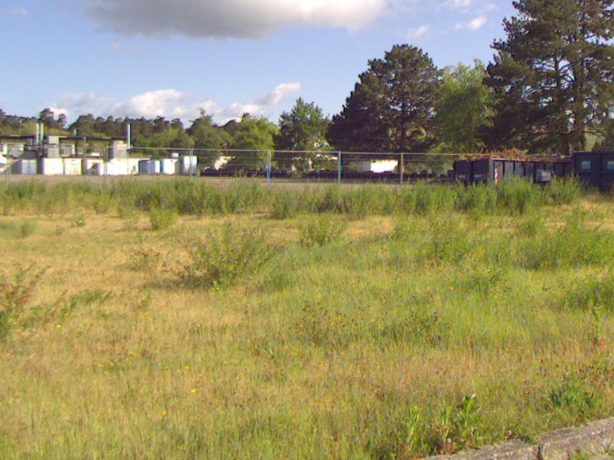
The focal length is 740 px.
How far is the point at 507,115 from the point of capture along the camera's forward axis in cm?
6408

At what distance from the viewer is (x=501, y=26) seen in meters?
65.5

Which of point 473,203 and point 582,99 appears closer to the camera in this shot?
point 473,203

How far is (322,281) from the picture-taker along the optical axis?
8761 millimetres

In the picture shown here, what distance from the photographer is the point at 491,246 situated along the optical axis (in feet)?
35.6

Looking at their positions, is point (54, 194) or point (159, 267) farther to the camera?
point (54, 194)

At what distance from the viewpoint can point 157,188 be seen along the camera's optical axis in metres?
20.7

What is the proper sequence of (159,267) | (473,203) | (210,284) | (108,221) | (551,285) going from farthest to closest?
(473,203) → (108,221) → (159,267) → (210,284) → (551,285)

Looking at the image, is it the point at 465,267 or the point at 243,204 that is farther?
the point at 243,204

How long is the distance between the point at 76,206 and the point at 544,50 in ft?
174

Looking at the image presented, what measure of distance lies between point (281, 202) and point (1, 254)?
8087mm

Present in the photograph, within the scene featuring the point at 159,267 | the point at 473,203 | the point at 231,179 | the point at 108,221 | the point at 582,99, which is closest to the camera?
the point at 159,267

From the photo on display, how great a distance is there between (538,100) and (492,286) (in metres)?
55.6

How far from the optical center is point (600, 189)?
2348 centimetres

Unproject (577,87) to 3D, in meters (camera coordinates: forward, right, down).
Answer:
(62.36, 23.31, -11.81)

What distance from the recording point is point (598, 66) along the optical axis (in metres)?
61.4

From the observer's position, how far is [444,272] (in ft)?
28.1

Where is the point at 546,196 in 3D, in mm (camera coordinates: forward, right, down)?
(21491, 7013, -962)

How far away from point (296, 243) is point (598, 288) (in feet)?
17.7

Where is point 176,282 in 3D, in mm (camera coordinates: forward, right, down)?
(8598, -1467, 558)

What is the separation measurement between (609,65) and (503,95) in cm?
1185

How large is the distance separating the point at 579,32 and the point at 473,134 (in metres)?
14.0

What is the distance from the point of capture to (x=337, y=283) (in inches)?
330
